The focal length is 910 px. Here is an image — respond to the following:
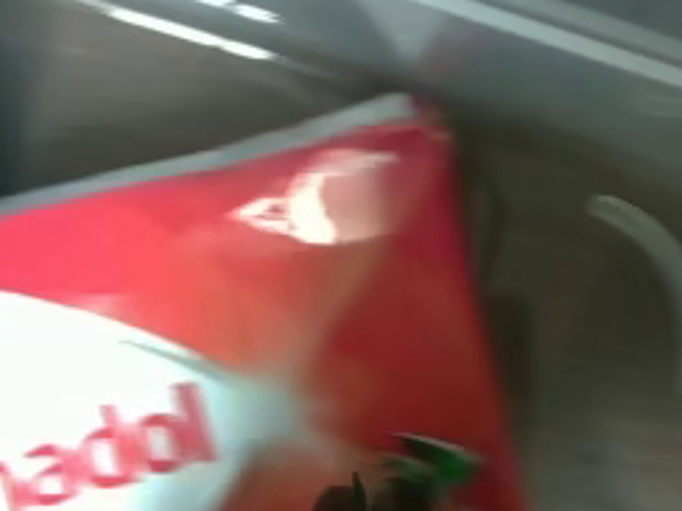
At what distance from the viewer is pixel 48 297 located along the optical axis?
0.100m

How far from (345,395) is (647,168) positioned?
0.186 ft

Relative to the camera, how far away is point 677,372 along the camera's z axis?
0.426 feet

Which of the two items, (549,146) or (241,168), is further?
(549,146)

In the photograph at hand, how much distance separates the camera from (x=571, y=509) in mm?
133

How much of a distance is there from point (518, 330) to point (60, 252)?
65 mm

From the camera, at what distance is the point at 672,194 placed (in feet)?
0.415

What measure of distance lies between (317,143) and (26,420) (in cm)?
4.4

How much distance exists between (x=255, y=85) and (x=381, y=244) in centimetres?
3.9

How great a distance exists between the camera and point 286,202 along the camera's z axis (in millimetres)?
99

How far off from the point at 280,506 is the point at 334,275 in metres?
0.026

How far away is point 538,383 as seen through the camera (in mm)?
131

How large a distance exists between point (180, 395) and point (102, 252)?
18mm

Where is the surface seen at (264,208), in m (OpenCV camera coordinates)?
(-0.008, -0.005, 0.099)

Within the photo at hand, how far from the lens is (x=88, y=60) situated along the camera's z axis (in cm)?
12.9

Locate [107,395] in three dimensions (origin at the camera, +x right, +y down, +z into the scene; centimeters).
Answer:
(-2.6, 1.5, 10.1)

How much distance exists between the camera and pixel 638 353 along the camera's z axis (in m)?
0.130

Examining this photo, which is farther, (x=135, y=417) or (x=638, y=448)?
(x=638, y=448)

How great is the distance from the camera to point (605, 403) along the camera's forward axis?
13.1cm

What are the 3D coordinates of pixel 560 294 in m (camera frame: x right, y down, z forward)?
(0.031, 0.006, 0.129)
